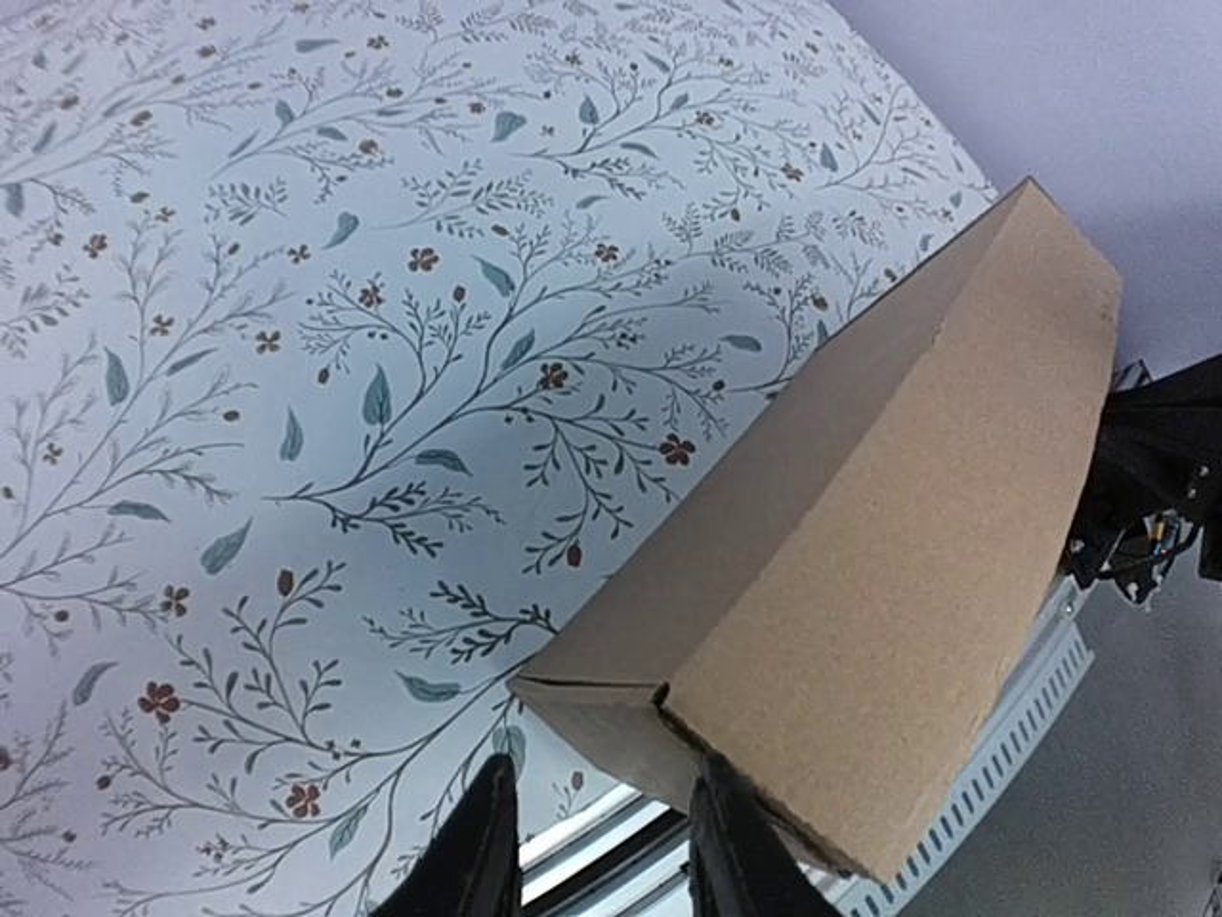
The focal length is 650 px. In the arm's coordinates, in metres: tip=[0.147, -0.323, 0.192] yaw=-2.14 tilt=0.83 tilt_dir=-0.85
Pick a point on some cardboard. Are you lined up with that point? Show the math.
Cardboard: pixel (821, 621)
Going straight down, the gripper lands at: (477, 717)
Gap right in the image ≈ 0.044 m
Gap up in the image ≈ 0.028 m
Image right, in the arm's axes = (cos(yaw), sin(yaw)) = (cos(-2.14), sin(-2.14)) = (-0.539, -0.842)
Image up, in the arm's axes = (-sin(yaw), cos(yaw)) = (0.842, -0.539)
Move = gap right × image right + gap up × image up = 0.044 × (-0.539, -0.842) + 0.028 × (0.842, -0.539) = (0.000, -0.052) m
Goal = tip + move = (0.147, -0.323) + (0.000, -0.052) = (0.147, -0.375) m
Distance to move = √(0.000² + (-0.052)²) = 0.052 m
Lined up (within 0.02 m)? 0.052 ≥ 0.02, so no
